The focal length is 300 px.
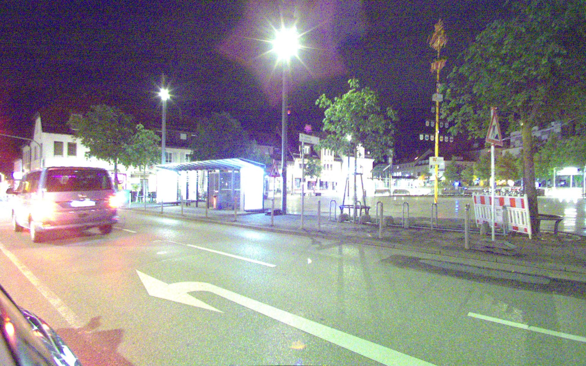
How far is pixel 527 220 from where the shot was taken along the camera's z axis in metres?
7.71

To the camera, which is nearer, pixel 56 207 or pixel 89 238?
pixel 56 207

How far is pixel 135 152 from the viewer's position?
22.9 metres

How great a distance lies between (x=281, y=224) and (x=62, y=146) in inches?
1318

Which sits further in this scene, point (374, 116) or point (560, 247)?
point (374, 116)

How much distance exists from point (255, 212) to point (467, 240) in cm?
949

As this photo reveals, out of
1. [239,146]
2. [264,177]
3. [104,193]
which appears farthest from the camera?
[239,146]

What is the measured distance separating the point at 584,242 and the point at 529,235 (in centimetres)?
109

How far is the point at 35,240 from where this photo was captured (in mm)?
7517

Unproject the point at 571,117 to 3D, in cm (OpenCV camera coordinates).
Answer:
(748, -165, 806)

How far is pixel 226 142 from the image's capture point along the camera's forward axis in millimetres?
32347

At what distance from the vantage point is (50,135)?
3245 centimetres

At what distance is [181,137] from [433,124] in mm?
31703

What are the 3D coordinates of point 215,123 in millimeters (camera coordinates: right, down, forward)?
(-8438, -6565, 34949)

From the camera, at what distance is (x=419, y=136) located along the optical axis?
74.7ft

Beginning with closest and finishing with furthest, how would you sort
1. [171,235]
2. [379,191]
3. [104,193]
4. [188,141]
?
[104,193] < [171,235] < [379,191] < [188,141]

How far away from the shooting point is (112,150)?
25.4 meters

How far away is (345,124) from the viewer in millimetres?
11974

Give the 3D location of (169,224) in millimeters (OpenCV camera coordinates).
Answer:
(-4589, 1600, 11790)

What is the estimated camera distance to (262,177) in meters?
15.2

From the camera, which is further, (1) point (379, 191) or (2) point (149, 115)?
(2) point (149, 115)

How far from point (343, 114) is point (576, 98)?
6.24 meters

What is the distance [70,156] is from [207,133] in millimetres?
15801
